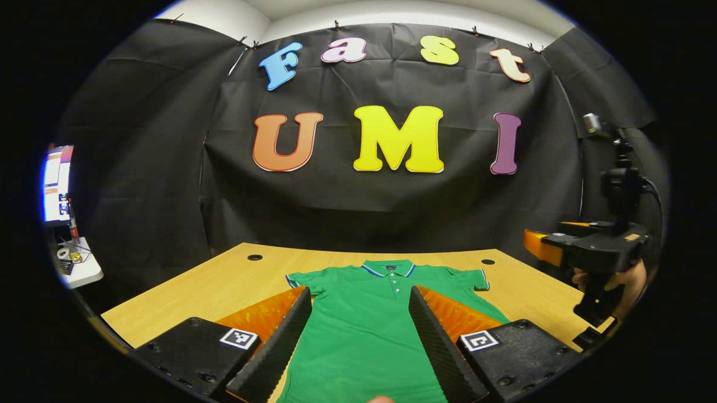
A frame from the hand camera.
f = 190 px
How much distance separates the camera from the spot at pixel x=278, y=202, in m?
roughly 0.751 m

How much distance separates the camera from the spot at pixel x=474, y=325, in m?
roughly 0.070 m

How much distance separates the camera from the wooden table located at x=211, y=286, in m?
roughly 0.343 m

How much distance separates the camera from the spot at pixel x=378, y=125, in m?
roughly 0.695 m

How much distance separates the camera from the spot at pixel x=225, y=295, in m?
roughly 0.330 m

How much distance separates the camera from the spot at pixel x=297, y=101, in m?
roughly 0.724 m

